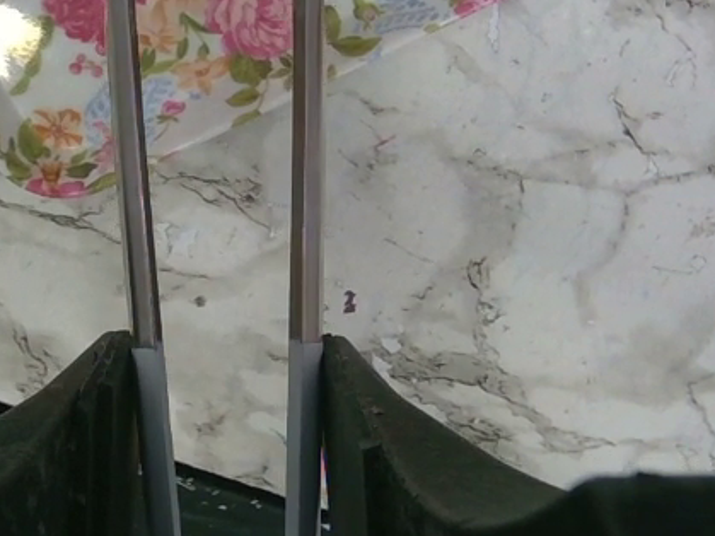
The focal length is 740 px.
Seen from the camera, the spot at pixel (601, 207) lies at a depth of 10.8 inches.
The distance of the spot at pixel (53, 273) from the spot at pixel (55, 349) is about 1.2 inches.
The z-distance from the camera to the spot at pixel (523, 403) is 12.3 inches.
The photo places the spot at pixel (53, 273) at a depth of 9.3 inches.
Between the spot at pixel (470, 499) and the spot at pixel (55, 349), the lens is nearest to the spot at pixel (470, 499).
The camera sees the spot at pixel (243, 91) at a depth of 8.3 inches.
